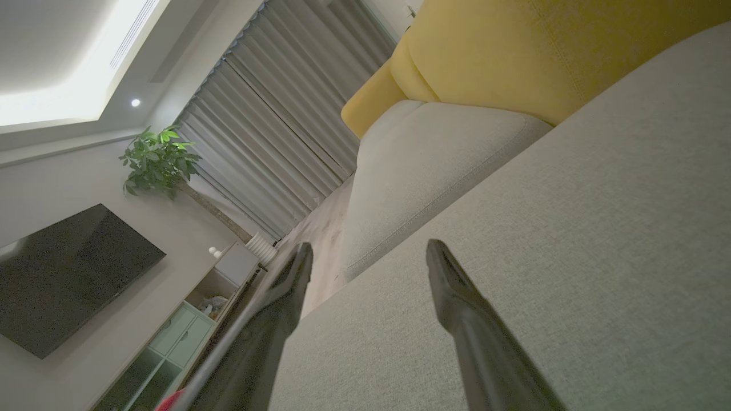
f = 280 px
what is distance of the spot at (312, 391) to the camera 0.330 m
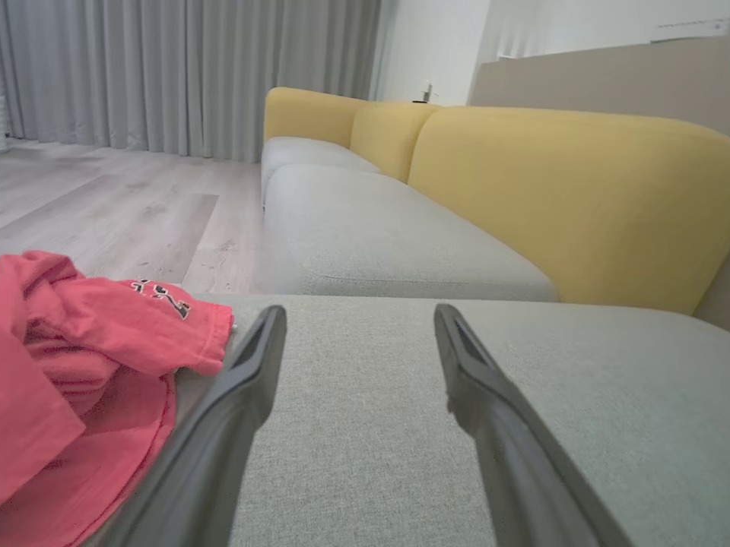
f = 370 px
what is distance of the spot at (694, 352) to the camera 0.463 m
